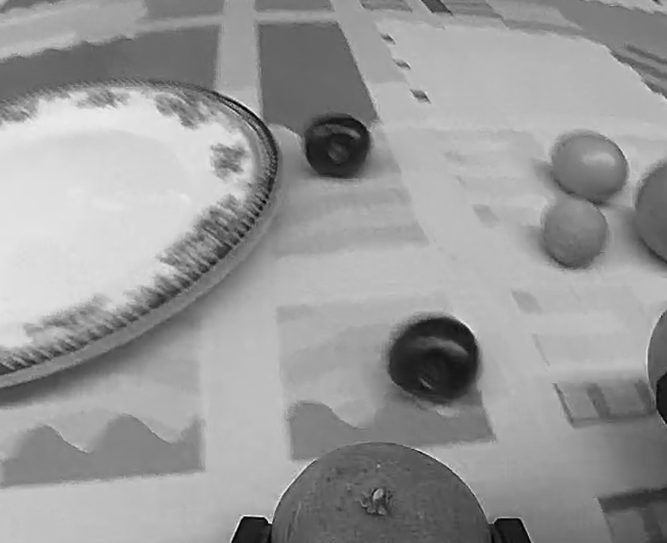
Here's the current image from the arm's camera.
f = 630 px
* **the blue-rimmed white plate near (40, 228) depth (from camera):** 24.7 cm
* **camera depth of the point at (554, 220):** 23.5 cm
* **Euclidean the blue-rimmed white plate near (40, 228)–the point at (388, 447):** 19.7 cm
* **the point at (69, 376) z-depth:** 19.2 cm
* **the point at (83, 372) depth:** 19.3 cm
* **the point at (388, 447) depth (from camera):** 11.2 cm
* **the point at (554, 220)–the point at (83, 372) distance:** 18.1 cm
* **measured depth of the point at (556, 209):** 23.7 cm
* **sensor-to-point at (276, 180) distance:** 24.9 cm
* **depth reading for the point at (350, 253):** 24.0 cm
